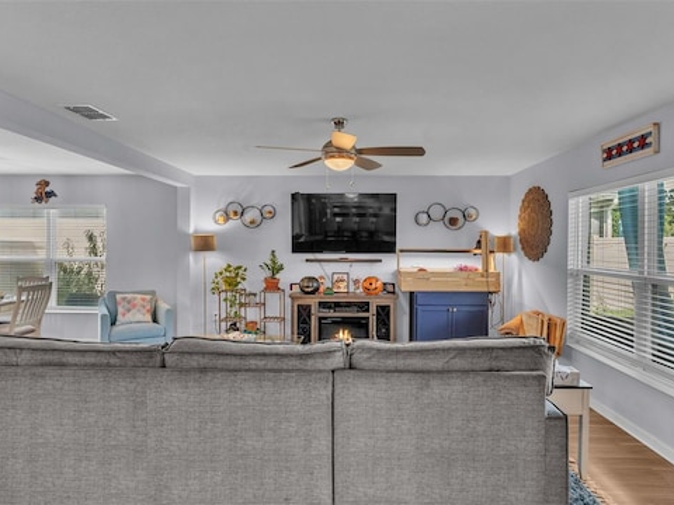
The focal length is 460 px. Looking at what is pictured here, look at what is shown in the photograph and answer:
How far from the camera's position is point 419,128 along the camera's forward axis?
361 centimetres

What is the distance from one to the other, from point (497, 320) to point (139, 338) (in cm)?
442

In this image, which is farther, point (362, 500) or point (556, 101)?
point (556, 101)

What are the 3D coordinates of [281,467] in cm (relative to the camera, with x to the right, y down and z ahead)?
(-24, 93, 200)

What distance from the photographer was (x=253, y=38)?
82.8 inches

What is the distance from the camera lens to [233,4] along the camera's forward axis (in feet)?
5.96

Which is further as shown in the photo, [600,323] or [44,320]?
[44,320]

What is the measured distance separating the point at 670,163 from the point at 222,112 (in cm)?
303

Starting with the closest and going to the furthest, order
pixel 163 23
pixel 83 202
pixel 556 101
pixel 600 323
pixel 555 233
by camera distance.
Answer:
1. pixel 163 23
2. pixel 556 101
3. pixel 600 323
4. pixel 555 233
5. pixel 83 202

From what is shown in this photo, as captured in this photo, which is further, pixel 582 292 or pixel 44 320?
pixel 44 320

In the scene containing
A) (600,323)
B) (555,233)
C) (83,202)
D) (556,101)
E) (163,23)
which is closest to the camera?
(163,23)

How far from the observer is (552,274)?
4780 millimetres

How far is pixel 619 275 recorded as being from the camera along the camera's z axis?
363cm

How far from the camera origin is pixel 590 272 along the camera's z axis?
408 centimetres

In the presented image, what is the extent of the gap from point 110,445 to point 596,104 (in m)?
3.36

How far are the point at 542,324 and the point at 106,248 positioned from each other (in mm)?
5451

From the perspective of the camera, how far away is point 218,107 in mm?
3148

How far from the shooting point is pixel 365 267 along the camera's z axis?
627 cm

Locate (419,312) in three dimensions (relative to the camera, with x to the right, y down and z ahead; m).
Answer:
(1.03, 0.75, 5.82)

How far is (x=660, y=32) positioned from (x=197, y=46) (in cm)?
208

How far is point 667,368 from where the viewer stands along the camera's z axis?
3144 mm

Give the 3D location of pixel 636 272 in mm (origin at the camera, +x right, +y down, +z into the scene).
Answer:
(2261, 154, 3463)

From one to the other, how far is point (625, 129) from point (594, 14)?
77.6 inches
